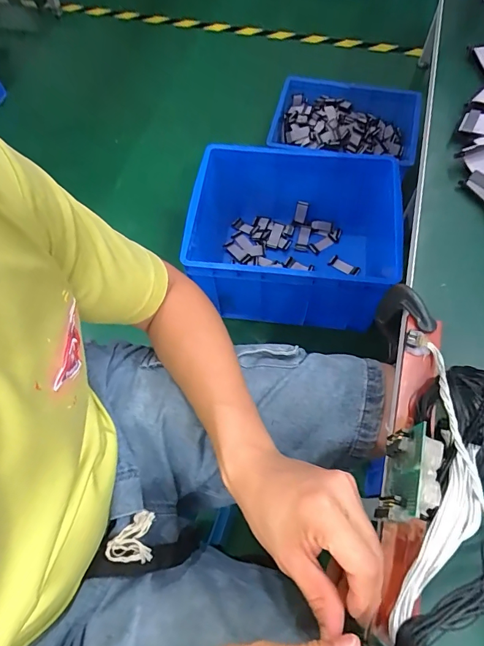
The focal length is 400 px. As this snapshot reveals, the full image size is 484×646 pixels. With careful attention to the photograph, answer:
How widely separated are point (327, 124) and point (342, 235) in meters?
0.435

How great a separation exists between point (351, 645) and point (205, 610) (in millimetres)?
221

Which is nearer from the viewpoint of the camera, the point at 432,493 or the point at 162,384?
the point at 432,493

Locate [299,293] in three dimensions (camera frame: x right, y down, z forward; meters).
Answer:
(0.150, -0.077, 1.046)

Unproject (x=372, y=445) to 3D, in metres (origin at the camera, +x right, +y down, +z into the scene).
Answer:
(0.136, 0.128, 0.419)

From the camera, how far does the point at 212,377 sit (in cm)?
38.0

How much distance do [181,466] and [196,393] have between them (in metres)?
0.127

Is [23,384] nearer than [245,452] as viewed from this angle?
Yes

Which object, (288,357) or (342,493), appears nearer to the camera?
(342,493)

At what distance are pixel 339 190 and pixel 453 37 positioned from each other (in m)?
0.615

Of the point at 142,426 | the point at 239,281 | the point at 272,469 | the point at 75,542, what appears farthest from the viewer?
the point at 239,281

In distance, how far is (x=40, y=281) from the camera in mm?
278

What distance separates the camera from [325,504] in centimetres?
26.2

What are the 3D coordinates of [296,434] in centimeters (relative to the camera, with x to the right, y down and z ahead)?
(5.9, 12.0, 43.1)

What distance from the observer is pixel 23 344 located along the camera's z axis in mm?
262

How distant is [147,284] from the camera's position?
0.401 m

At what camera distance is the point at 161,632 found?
0.384 meters

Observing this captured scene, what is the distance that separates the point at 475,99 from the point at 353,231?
2.891 feet

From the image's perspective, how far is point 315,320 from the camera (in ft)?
3.809

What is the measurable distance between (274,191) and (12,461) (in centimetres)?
126.5

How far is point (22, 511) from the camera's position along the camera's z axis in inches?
10.68

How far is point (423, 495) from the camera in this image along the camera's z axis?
26.1 centimetres

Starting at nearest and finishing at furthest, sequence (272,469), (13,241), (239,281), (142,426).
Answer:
(13,241), (272,469), (142,426), (239,281)
